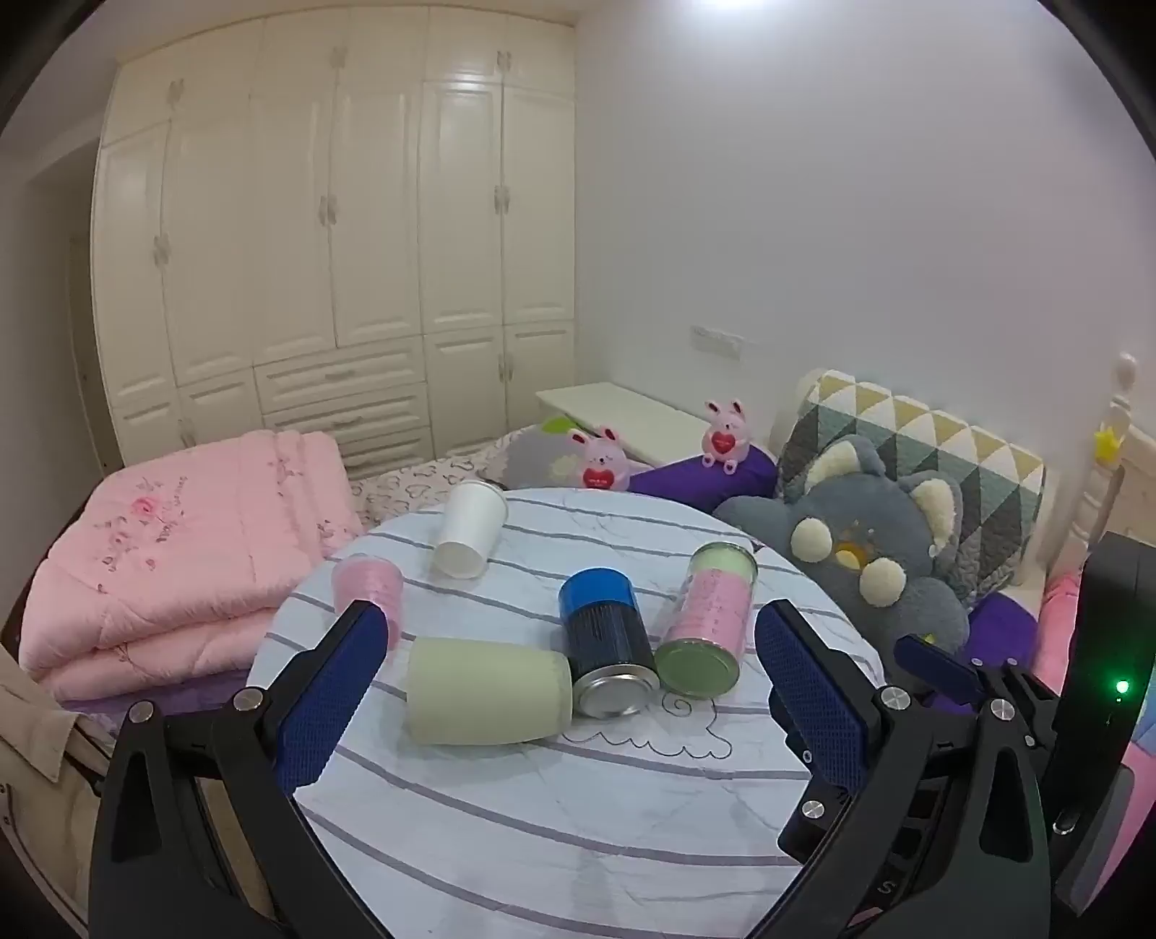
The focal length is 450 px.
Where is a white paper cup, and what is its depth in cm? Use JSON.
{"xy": [470, 529], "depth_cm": 42.8}
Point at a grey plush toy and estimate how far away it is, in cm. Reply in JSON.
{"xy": [868, 557], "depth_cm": 69.1}
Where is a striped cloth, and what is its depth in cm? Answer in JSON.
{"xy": [550, 810], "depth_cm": 22.2}
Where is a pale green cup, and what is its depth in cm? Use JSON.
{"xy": [486, 690], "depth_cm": 24.9}
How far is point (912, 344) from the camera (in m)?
0.83
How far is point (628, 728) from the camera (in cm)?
28.1
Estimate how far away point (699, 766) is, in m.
0.25
